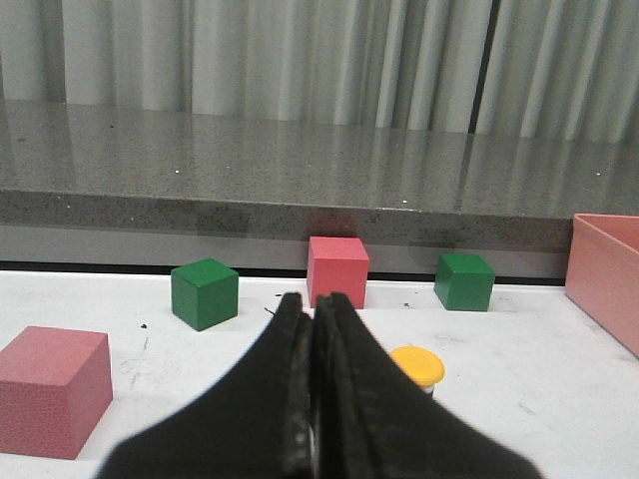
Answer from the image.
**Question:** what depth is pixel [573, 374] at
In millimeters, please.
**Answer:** 458 mm

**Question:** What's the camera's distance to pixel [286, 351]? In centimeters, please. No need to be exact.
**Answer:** 9 cm

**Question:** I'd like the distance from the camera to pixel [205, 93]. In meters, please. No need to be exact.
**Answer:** 1.13 m

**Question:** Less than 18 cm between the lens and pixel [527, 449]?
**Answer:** No

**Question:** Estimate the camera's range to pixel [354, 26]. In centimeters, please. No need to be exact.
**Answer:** 110 cm

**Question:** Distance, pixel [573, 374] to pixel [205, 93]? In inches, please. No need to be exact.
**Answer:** 37 in

